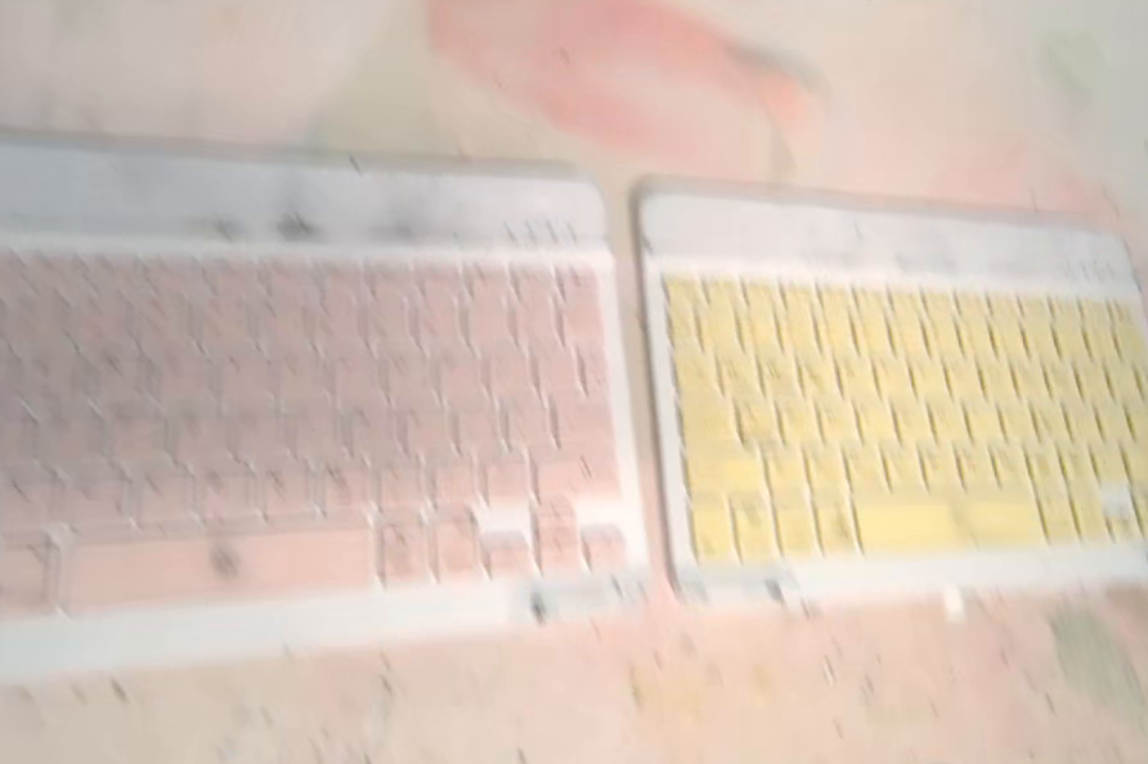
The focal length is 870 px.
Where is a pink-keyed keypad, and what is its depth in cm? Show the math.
Pixel: (80, 432)
Edge pixels: (171, 258), (196, 604)
Apparent size = sqrt((196 - 171)^2 + (604 - 258)^2) = 347 px
True size ≈ 9.9 cm
Distance from the camera = focal length * true size / apparent size = 870 * 9.9 / 347 = 24.8 cm
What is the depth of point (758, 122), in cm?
36.3
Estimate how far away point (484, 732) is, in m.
0.255
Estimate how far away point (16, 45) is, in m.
0.285
